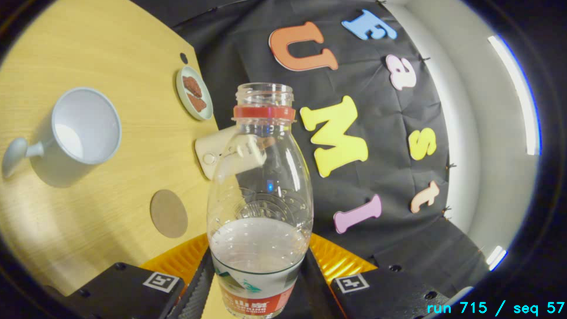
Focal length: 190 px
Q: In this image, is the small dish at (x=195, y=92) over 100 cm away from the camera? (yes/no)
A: no
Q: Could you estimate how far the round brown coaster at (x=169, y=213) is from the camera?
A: That's 27.8 cm.
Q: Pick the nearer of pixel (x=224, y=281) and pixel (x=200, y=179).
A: Pixel (x=224, y=281) is nearer the lens.
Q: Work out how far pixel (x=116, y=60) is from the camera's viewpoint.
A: I'd estimate 22.6 cm.
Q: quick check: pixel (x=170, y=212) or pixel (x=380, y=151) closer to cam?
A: The closer one is pixel (x=170, y=212).
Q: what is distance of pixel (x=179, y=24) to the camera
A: Approximately 62.8 cm.
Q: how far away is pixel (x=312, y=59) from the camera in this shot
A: Approximately 78.7 cm.
